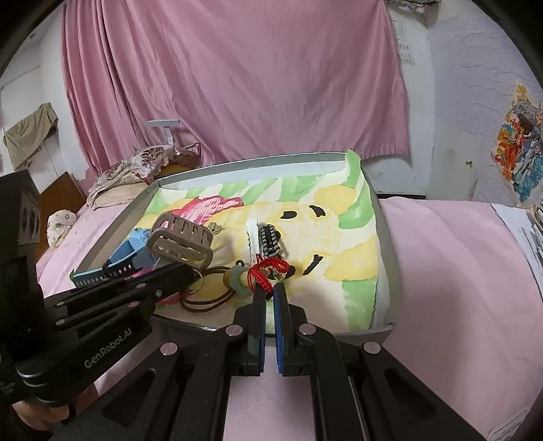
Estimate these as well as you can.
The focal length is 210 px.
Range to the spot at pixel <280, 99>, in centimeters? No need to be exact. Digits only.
93

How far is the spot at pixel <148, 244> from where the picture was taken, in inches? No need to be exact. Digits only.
6

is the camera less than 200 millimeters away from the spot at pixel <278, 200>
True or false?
false

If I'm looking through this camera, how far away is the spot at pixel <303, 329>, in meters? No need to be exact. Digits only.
0.08

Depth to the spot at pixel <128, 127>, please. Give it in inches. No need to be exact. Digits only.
41

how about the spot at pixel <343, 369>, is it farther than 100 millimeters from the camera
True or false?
false

